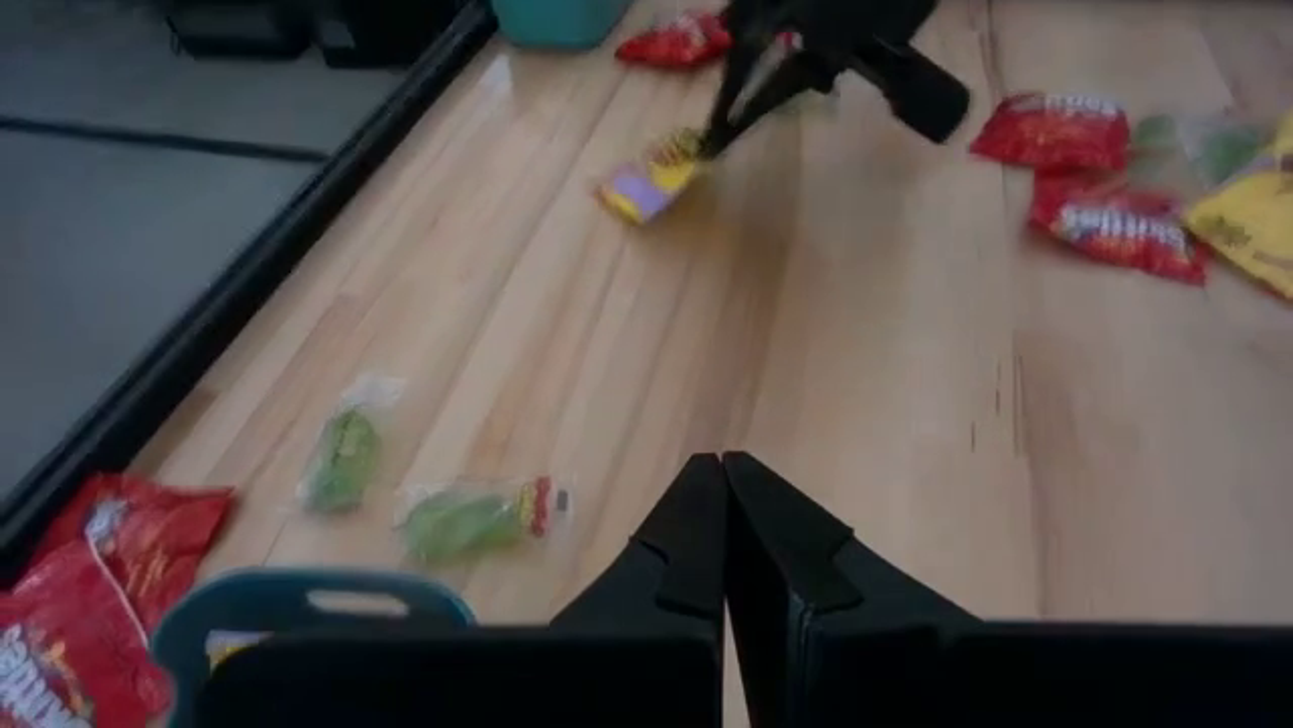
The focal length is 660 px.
[request] If the yellow candy packet @ (643,185) were shoved straight toward the green packet @ (348,445), which way would it slide in the camera's view, right or left?
[reply] Left.
[request] To tow the green packet @ (348,445) farther from the yellow candy packet @ (643,185), which way should the robot drag it, right or left?
[reply] Left.
[request] Trimming one side off the image so that the blue bin @ (253,603) stays in, which side goes, the right or left?
[reply] Right.
